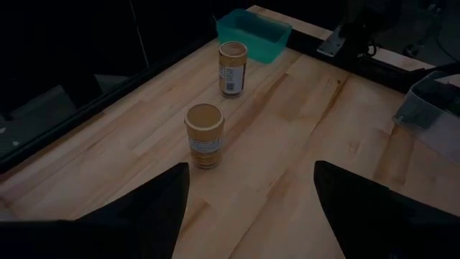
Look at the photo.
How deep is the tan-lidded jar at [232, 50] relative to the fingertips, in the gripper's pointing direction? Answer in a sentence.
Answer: Depth-wise, along the approach, the tan-lidded jar at [232, 50] lies in front of the fingers by 40.9cm.
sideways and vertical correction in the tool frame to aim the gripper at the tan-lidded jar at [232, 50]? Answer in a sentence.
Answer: The alignment correction needed for the tan-lidded jar at [232, 50] in the gripper's own frame is 1.0cm to the left and 5.0cm up.
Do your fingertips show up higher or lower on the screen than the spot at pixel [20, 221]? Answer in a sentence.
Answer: The fingertips are higher in the 2D image.
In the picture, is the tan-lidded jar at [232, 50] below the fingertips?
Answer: No.
